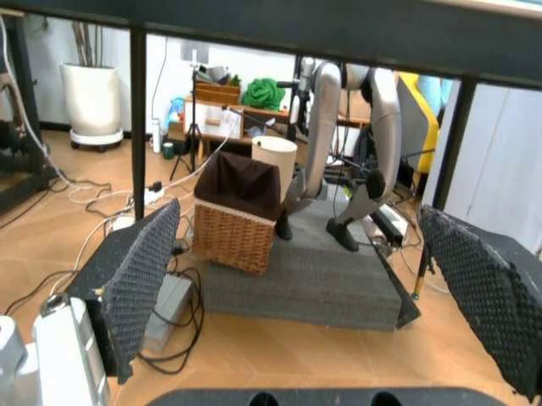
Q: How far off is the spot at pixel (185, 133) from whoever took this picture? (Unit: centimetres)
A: 228.5 centimetres
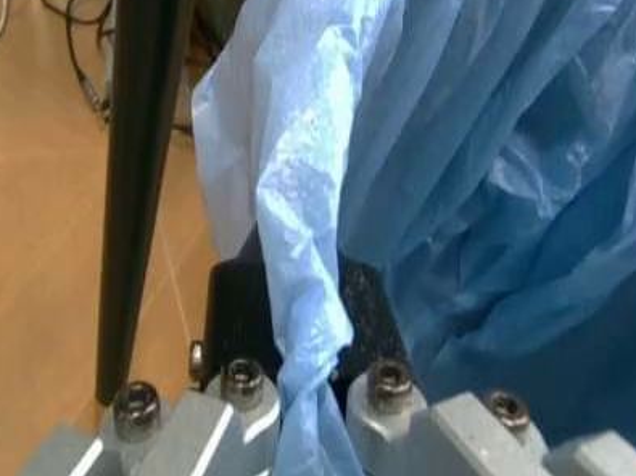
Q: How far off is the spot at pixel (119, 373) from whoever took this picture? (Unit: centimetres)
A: 42.0 centimetres
